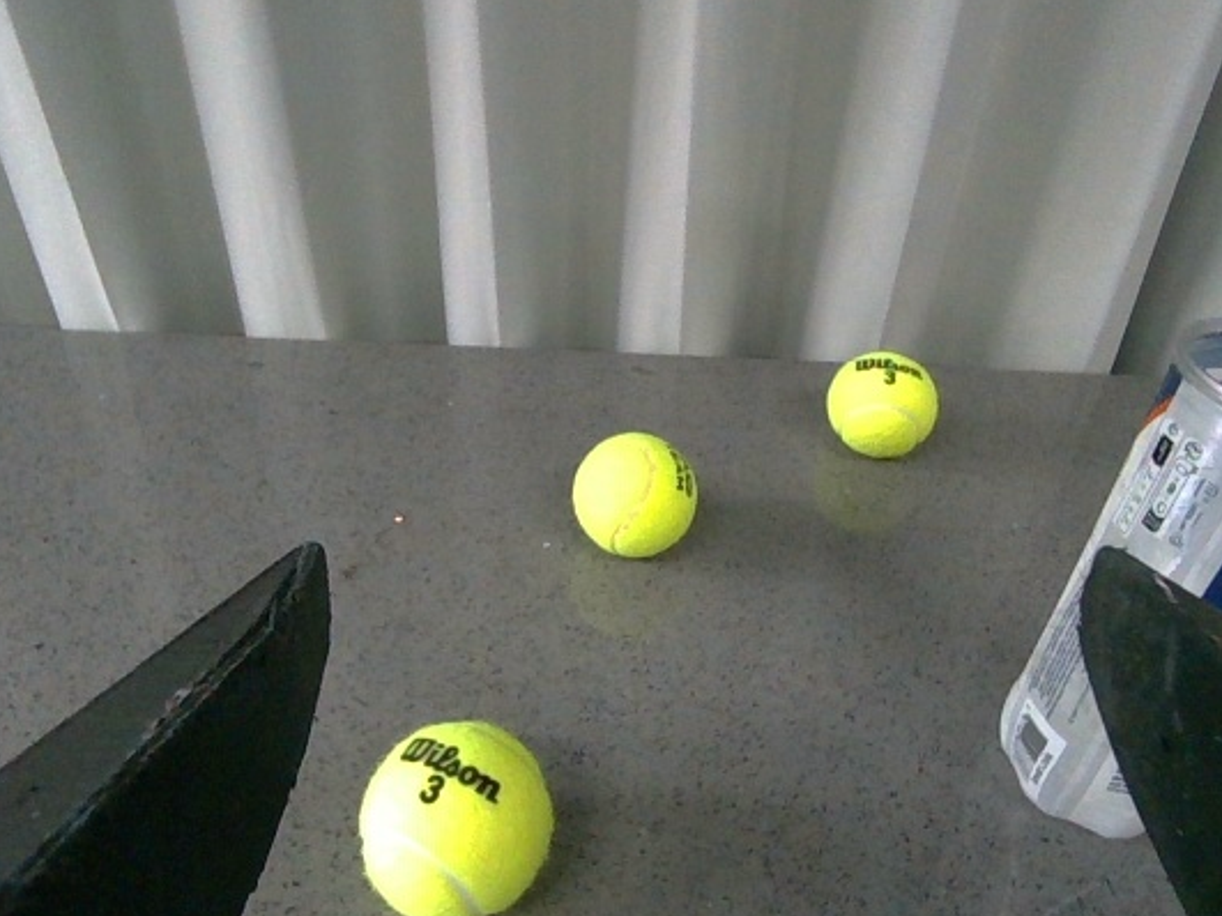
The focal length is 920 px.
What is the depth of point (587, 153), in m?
0.652
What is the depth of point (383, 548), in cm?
50.7
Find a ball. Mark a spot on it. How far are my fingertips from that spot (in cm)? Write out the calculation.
Where the fingertips would meet: pixel (694, 584), depth ≈ 10.2 cm
Ball: pixel (456, 822), depth ≈ 30.8 cm
Forward = object depth - fingertip depth = 30.8 - 10.2 = 20.6 cm
Right of the fingertips ≈ -6.2 cm
Down from the fingertips ≈ 12.4 cm
Distance = sqrt(forward^2 + right^2 + down^2) = sqrt(20.6^2 + (-6.2)^2 + 12.4^2) = 24.8 cm
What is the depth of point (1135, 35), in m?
0.585
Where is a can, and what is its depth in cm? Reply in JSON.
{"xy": [1202, 562], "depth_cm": 29.7}
